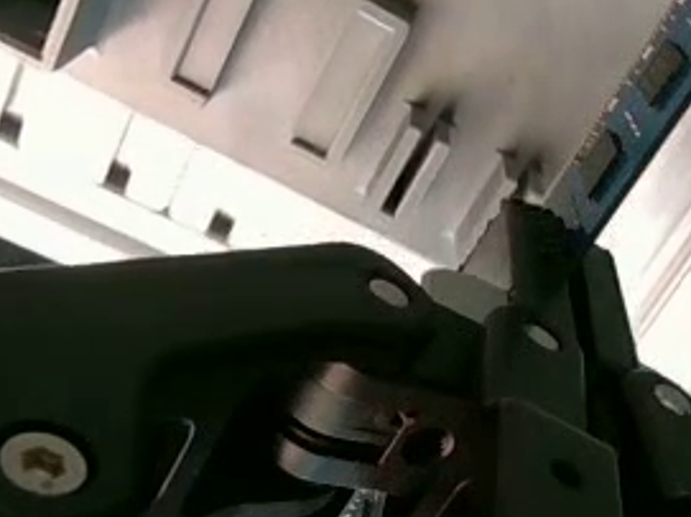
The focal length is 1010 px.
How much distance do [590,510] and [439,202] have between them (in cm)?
27.5

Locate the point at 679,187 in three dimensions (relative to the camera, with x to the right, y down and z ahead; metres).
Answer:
(0.120, -0.026, 0.355)

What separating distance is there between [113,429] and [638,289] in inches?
12.51

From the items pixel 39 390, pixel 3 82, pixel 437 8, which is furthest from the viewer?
pixel 3 82

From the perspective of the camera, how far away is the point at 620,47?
0.333 metres

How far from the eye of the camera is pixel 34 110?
37.1 centimetres

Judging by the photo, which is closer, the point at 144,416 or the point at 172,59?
the point at 144,416

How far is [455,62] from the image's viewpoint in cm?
34.0

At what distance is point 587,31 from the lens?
332 mm

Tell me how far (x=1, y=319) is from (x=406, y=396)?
4.4 cm

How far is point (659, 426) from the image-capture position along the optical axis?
11.9cm

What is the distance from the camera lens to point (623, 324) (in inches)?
5.69

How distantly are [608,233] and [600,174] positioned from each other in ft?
0.696

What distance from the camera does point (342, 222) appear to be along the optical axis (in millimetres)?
375

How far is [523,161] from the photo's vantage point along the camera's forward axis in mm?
352

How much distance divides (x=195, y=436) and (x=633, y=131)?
0.300ft

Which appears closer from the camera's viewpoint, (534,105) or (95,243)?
(534,105)

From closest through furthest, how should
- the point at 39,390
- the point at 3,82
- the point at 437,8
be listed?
1. the point at 39,390
2. the point at 437,8
3. the point at 3,82

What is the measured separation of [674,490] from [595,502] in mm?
20

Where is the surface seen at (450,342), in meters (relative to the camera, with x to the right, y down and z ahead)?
(0.013, 0.010, 0.124)

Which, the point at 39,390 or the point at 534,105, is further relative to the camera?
the point at 534,105

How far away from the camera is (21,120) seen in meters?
0.375

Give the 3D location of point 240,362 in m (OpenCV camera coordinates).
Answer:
(-0.010, 0.010, 0.101)
